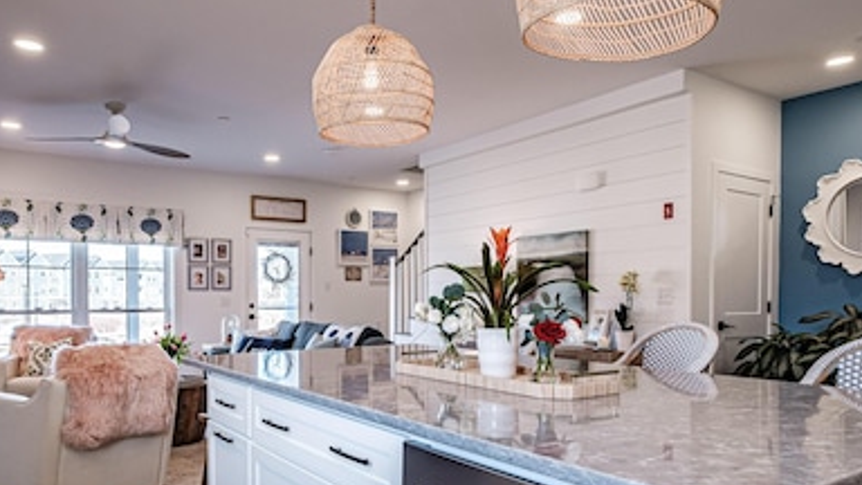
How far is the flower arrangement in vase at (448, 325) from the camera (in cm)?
212.3
